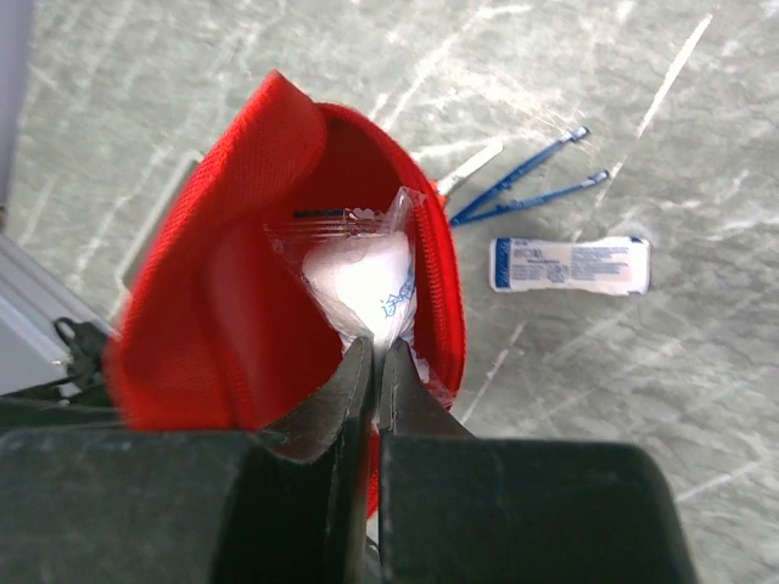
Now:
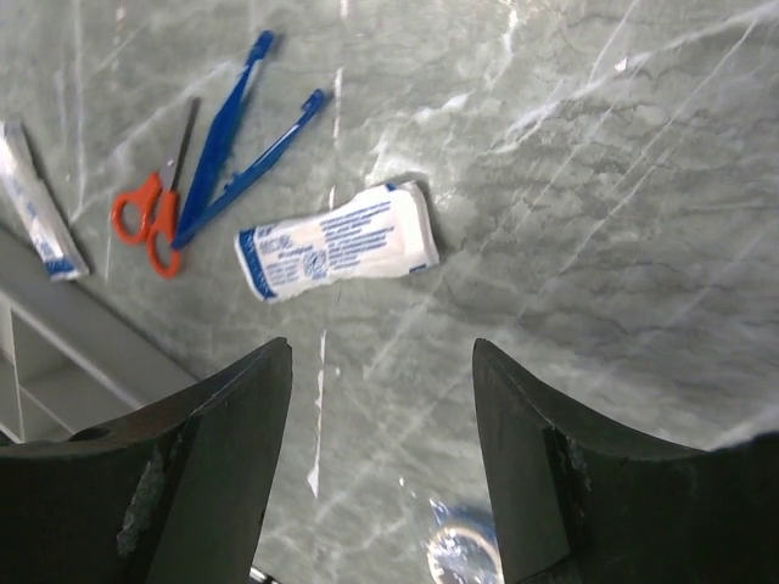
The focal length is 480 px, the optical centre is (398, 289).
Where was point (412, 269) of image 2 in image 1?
[629, 291]
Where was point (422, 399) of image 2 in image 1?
[584, 385]
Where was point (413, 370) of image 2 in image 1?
[586, 362]
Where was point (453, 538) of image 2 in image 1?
hidden
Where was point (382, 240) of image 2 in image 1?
[616, 269]
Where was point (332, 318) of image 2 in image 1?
[537, 314]
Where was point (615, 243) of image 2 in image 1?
[763, 309]
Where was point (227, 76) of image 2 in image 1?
[533, 141]
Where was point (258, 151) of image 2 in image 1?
[534, 191]
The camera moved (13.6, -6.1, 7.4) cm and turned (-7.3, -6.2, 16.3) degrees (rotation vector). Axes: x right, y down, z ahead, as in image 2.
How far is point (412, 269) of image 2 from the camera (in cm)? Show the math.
Match in image 1: (629, 291)
Lens distortion: small
Without the rotation = (629, 291) rotated by (7.3, 6.2, -16.3) degrees = (682, 150)
Shift in x = 682 - 412 = 270 px
Pixels from centre = 682 - 398 = 284 px
Depth = (focal length · move right - pixels from centre · move ahead) / shift = (480 · 13.6 - 284 · 7.4) / 270 = (6528 - 2101.6) / 270 = 4426.4 / 270 = 16.4 cm
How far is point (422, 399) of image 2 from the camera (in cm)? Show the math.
Match in image 1: (584, 385)
Lens distortion: small
Without the rotation = (584, 385) rotated by (7.3, 6.2, -16.3) degrees = (656, 261)
Shift in x = 656 - 422 = 234 px
Pixels from centre = 656 - 398 = 258 px
Depth = (focal length · move right - pixels from centre · move ahead) / shift = (480 · 13.6 - 258 · 7.4) / 234 = (6528 - 1909.2) / 234 = 4618.8 / 234 = 19.7 cm
